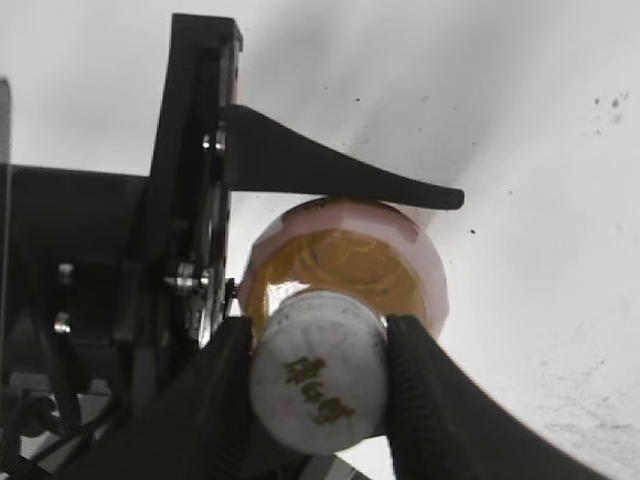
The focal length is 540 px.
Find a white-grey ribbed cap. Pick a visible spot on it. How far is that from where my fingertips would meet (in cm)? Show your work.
Where the fingertips would meet: at (322, 357), depth ≈ 12.1 cm
White-grey ribbed cap: at (319, 381), depth ≈ 10.4 cm
Forward = object depth - fingertip depth = 10.4 - 12.1 = -1.7 cm
Right of the fingertips ≈ 0.0 cm
Down from the fingertips ≈ 0.1 cm
Straight-line distance = sqrt(forward^2 + right^2 + down^2) = sqrt((-1.7)^2 + 0.0^2 + 0.1^2) = 1.7 cm
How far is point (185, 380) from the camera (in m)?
0.090
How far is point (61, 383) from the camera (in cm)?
14.1
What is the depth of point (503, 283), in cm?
31.6
